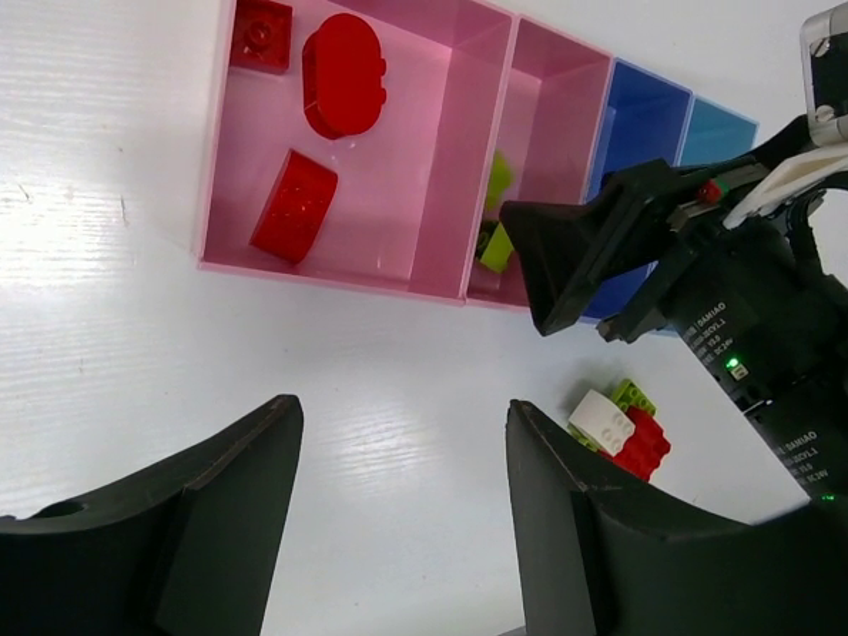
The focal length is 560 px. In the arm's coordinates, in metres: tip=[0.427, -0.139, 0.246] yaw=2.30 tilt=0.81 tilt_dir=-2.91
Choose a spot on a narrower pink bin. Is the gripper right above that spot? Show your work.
Narrower pink bin: at (559, 77)
Spot straight below the gripper: (247, 311)
Error right in the picture ≈ 0.211 m
Error up in the picture ≈ 0.156 m
Picture right, in the arm's axes = (cos(yaw), sin(yaw)) = (cos(2.30), sin(2.30)) = (-0.666, 0.746)
Picture up, in the arm's axes = (-sin(yaw), cos(yaw)) = (-0.746, -0.666)
Move = error right × picture right + error up × picture up = 0.211 × (-0.666, 0.746) + 0.156 × (-0.746, -0.666) = (-0.257, 0.054) m
Target = tip + move = (0.427, -0.139) + (-0.257, 0.054) = (0.170, -0.085) m
Length of the move = √((-0.257)² + 0.054²) = 0.263 m
Lined up (within 0.02 m)? 0.263 ≥ 0.02, so no
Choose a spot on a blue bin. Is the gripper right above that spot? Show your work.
Blue bin: at (644, 117)
Spot straight below the gripper: (247, 311)
Error right in the picture ≈ 0.282 m
Error up in the picture ≈ 0.134 m
Picture right, in the arm's axes = (cos(yaw), sin(yaw)) = (cos(2.30), sin(2.30)) = (-0.666, 0.746)
Picture up, in the arm's axes = (-sin(yaw), cos(yaw)) = (-0.746, -0.666)
Move = error right × picture right + error up × picture up = 0.282 × (-0.666, 0.746) + 0.134 × (-0.746, -0.666) = (-0.288, 0.121) m
Target = tip + move = (0.427, -0.139) + (-0.288, 0.121) = (0.139, -0.018) m
Length of the move = √((-0.288)² + 0.121²) = 0.312 m
Lined up (within 0.02 m)? 0.312 ≥ 0.02, so no
